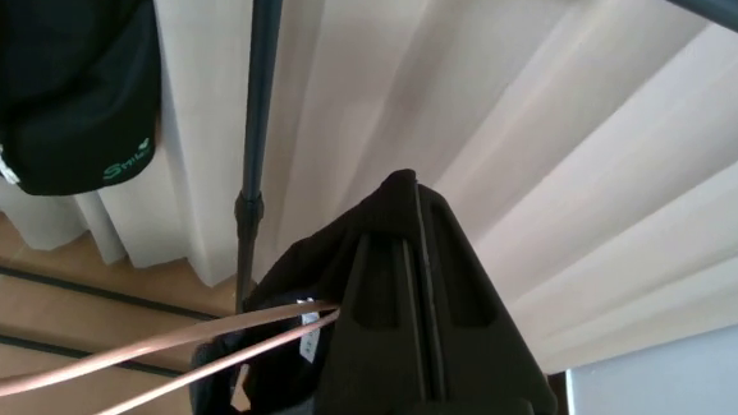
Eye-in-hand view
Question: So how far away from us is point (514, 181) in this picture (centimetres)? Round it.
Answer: About 69cm

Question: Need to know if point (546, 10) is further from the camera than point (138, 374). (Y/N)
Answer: N

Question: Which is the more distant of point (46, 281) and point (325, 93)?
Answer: Point (46, 281)

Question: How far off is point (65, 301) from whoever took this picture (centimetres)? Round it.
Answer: About 115cm

